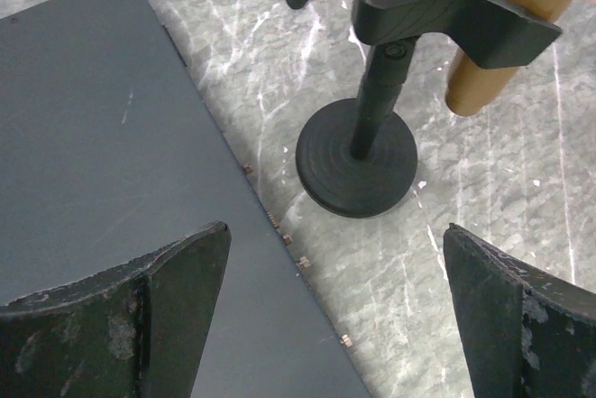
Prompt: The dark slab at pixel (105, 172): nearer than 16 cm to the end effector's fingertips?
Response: No.

